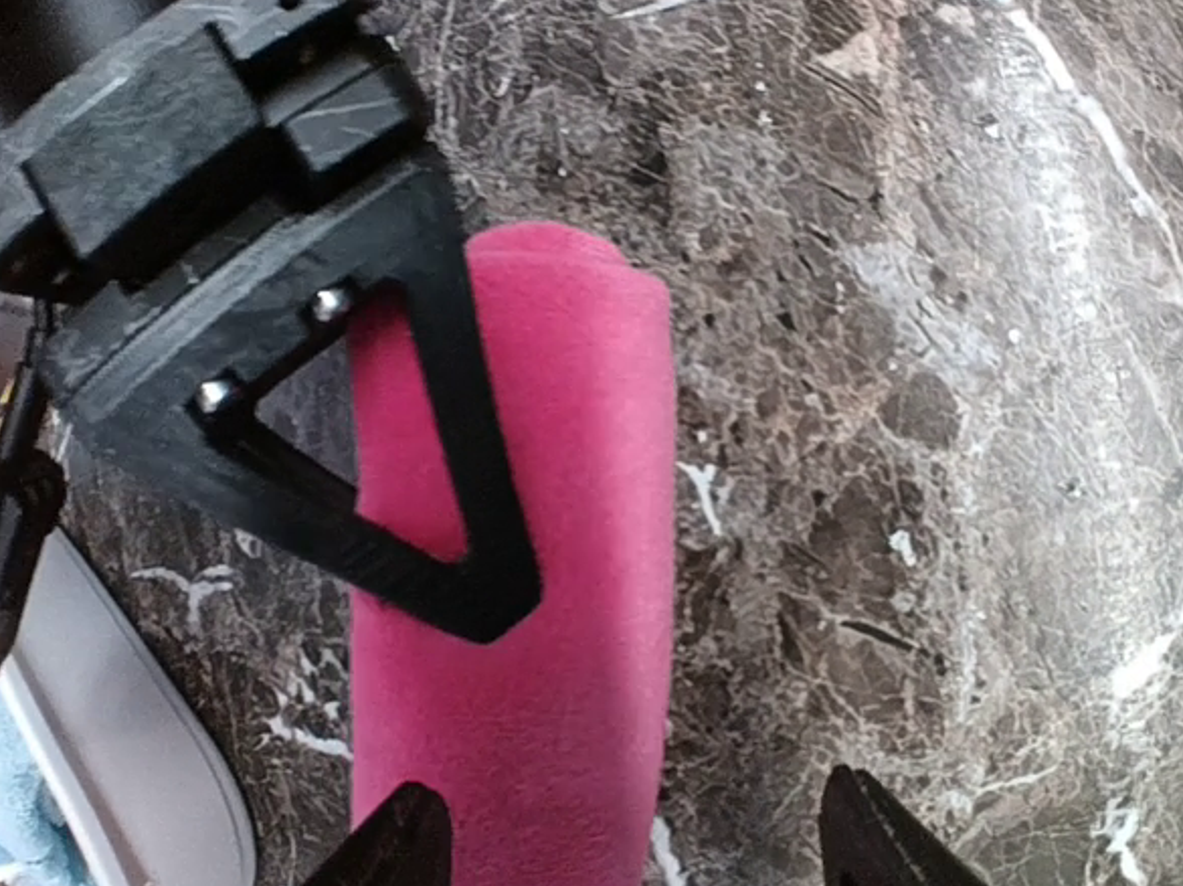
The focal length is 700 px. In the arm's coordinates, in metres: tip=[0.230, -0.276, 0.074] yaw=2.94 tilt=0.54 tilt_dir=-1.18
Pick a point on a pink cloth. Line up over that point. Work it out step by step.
Pink cloth: at (536, 731)
Spot straight below the gripper: (722, 685)
Offset right in the picture ≈ -0.023 m
Offset up in the picture ≈ 0.004 m
Picture right, in the arm's axes = (cos(yaw), sin(yaw)) = (cos(2.94), sin(2.94)) = (-0.980, 0.200)
Picture up, in the arm's axes = (-sin(yaw), cos(yaw)) = (-0.200, -0.980)
Move = offset right * picture right + offset up * picture up = -0.023 * (-0.980, 0.200) + 0.004 * (-0.200, -0.980) = (0.022, -0.009) m
Target = tip + move = (0.230, -0.276) + (0.022, -0.009) = (0.252, -0.285) m
Distance to move = sqrt(0.022^2 + (-0.009)^2) = 0.024 m
Already lined up (within 0.02 m)? 0.024 >= 0.02, so no
